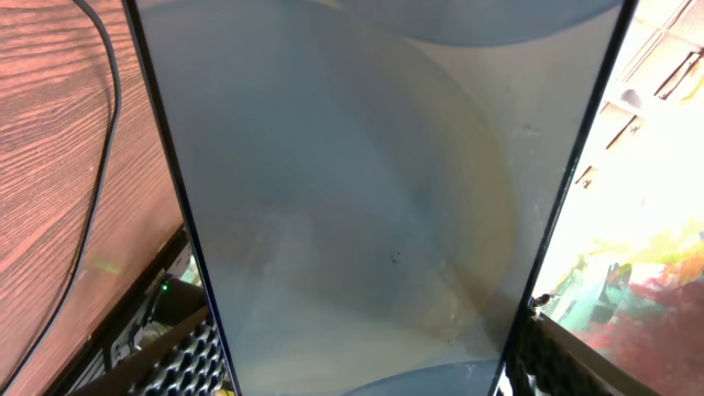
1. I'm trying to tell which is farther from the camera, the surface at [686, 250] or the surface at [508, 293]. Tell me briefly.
The surface at [686, 250], by depth.
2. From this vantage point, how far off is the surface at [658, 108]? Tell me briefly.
The depth is 837 millimeters.
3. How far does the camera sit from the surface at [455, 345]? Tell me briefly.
Close to 89 millimeters.
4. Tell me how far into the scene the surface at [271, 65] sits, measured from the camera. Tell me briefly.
About 61 millimeters from the camera.
